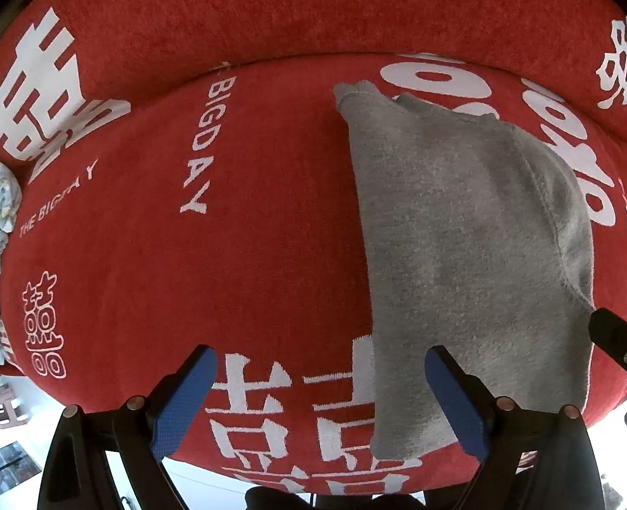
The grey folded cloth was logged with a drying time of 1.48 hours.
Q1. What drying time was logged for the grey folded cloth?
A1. The grey folded cloth's logged drying time is 1.48 hours.

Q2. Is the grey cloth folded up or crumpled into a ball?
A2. Folded up

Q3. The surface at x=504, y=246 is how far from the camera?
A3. ~15 cm

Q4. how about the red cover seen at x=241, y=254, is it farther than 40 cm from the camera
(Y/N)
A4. N

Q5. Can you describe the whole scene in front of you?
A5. Your black gripper, with blue pads on its two fingers, is open over a red fabric surface printed with white Chinese characters and English lettering. A folded grey cloth rests on the right side of the red fabric. A bright, pale floor is partly visible along the bottom and lower edges.

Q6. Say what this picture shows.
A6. A folded grey piece of cloth lies on a red fabric surface printed with white characters, with the black gripper's blue-padded fingers in front.

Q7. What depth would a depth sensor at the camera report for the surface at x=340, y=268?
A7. ~20 cm

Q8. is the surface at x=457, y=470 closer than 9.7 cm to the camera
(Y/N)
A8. N

